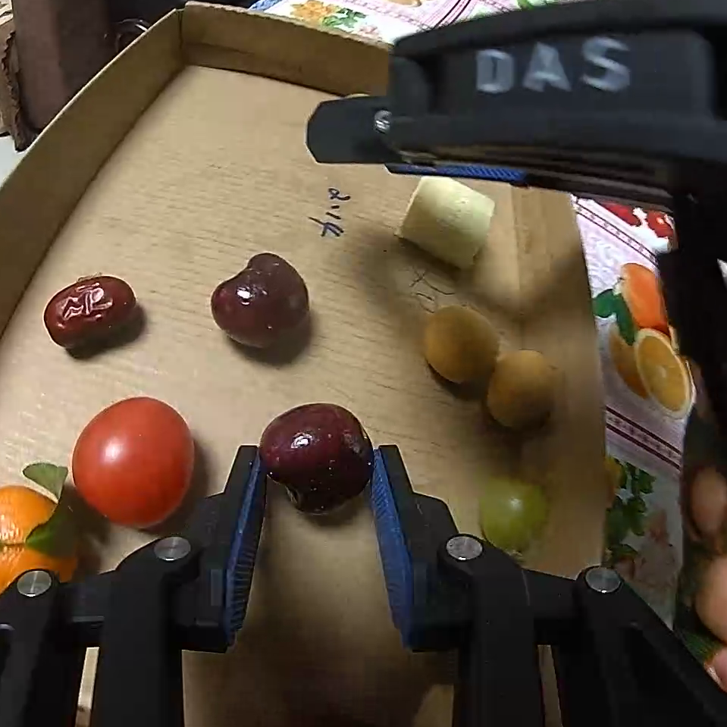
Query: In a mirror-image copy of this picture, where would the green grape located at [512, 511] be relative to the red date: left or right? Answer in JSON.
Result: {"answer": "left"}
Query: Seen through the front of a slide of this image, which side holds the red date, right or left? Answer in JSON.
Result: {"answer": "left"}
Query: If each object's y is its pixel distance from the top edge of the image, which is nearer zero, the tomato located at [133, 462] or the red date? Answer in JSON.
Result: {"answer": "the red date"}
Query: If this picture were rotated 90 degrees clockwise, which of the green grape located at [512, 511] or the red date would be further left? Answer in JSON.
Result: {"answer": "the green grape"}
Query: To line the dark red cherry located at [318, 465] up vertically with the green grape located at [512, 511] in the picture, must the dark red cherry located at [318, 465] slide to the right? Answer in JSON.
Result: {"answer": "yes"}
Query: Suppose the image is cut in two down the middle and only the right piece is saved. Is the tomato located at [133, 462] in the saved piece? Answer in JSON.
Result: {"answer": "no"}
